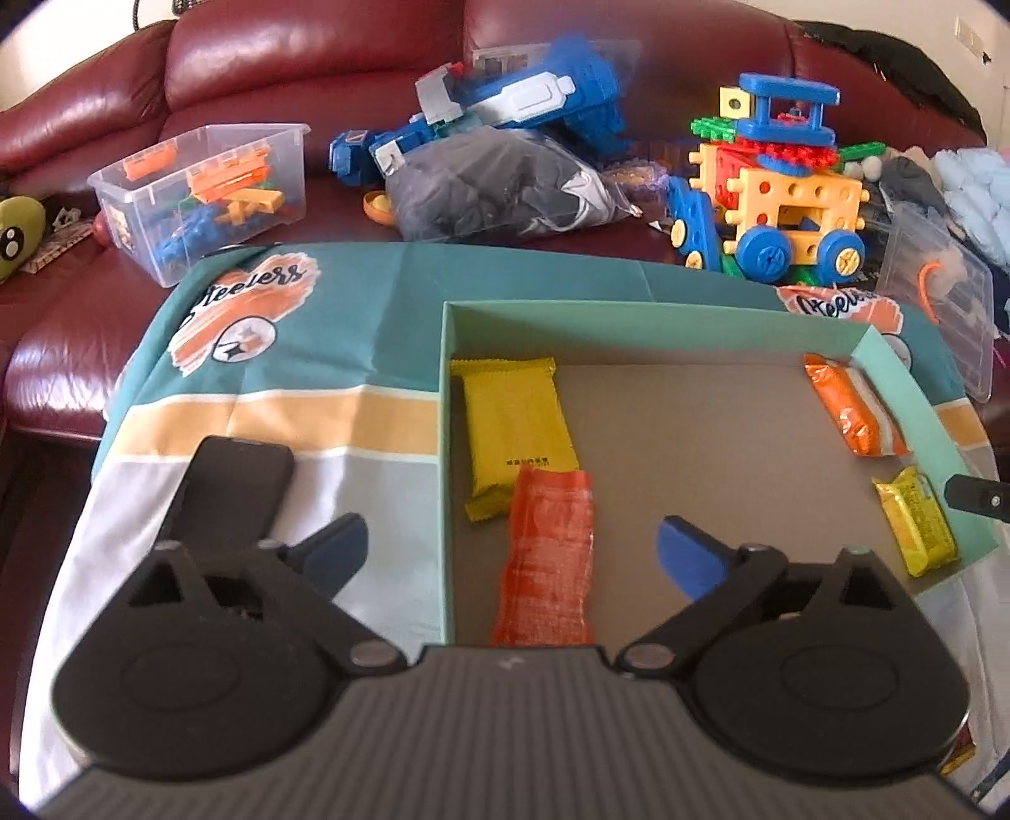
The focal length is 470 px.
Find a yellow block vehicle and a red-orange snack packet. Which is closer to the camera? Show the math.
Yellow block vehicle: at (778, 202), depth ≈ 44.0 cm
Red-orange snack packet: at (547, 561), depth ≈ 22.1 cm
Compare the depths: 22.1 < 44.0
Closer: red-orange snack packet
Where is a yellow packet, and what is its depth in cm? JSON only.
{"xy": [515, 421], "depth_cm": 27.6}
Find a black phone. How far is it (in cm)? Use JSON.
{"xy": [226, 492], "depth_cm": 24.7}
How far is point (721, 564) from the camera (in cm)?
9.6
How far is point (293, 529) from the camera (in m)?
0.242
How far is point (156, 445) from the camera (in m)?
0.273
